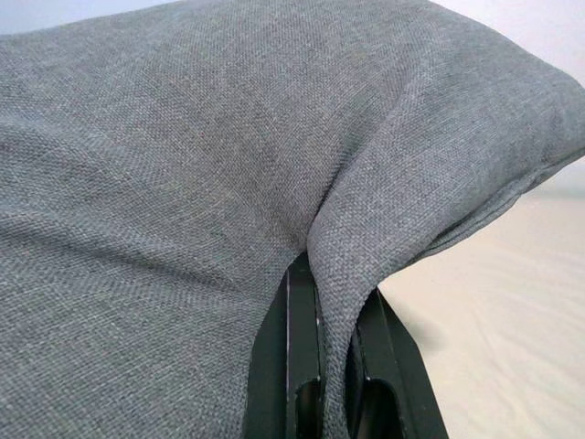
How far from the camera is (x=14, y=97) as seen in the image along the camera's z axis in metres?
0.10

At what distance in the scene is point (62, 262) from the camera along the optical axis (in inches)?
3.31

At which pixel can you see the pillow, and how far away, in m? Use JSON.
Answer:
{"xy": [343, 301], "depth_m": 0.073}

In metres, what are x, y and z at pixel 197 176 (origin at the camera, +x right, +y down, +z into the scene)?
(-0.026, -0.011, 0.103)

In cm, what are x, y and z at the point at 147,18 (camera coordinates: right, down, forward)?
(-5.1, -6.9, 13.0)

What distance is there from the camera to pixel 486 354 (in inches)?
17.05

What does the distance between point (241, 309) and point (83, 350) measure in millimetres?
36

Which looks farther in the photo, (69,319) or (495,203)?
(495,203)

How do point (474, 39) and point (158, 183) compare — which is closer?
point (158, 183)

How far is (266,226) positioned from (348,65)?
5.6 centimetres

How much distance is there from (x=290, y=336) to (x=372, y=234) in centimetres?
2.7

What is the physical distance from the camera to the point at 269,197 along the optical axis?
10.9 centimetres

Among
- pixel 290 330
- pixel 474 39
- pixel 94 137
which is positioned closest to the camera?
pixel 290 330

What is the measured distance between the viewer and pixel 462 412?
368mm

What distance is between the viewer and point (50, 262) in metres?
0.08

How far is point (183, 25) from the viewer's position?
0.12 meters

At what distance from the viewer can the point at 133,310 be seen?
84 mm
